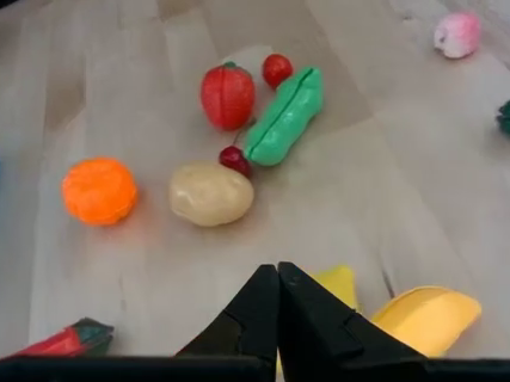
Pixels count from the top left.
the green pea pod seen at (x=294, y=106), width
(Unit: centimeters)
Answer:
It's about 3 cm across.
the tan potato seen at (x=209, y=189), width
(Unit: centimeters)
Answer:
It's about 5 cm across.
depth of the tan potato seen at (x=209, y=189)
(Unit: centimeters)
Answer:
The tan potato seen at (x=209, y=189) sits about 24 cm away.
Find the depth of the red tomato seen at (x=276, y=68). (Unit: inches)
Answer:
Depth: 12 in.
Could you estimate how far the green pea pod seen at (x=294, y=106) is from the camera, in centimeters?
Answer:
About 27 cm from the camera.
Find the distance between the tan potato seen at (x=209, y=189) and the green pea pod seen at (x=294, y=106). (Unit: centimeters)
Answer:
The distance is about 9 cm.
